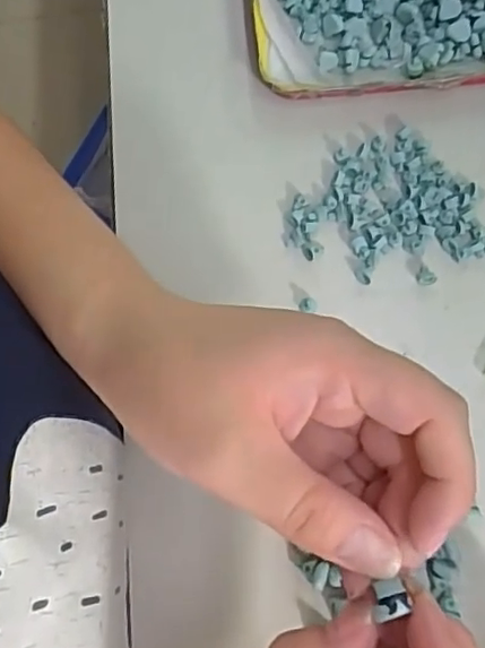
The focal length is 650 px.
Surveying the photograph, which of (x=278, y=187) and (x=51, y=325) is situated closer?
(x=51, y=325)

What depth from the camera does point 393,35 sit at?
32.3 centimetres

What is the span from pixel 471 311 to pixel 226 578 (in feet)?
0.528

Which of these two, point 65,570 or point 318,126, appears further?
point 318,126

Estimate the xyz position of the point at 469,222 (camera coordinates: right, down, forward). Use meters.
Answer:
(0.110, -0.050, 0.308)

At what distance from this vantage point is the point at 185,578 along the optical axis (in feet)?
0.937

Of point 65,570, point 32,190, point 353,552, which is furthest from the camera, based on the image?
point 32,190

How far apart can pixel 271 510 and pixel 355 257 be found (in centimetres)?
15.6

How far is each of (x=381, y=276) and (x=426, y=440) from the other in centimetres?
13.8

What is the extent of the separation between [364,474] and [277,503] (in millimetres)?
46

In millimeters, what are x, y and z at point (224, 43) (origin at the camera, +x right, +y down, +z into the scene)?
(-10, -154, 340)

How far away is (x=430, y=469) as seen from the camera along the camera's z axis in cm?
18.4

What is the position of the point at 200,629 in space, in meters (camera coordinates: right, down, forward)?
(-0.017, 0.125, 0.285)

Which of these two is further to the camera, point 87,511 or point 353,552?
point 87,511

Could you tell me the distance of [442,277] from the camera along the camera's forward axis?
0.309m

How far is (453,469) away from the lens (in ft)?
0.592

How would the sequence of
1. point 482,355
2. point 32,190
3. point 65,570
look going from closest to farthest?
point 65,570
point 32,190
point 482,355

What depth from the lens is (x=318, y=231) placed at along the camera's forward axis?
0.312 meters

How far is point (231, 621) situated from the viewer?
0.285 metres

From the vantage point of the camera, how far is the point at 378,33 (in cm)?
32.4

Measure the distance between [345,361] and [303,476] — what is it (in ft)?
0.112

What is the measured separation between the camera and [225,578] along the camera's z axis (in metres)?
0.287

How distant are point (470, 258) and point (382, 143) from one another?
0.072 m
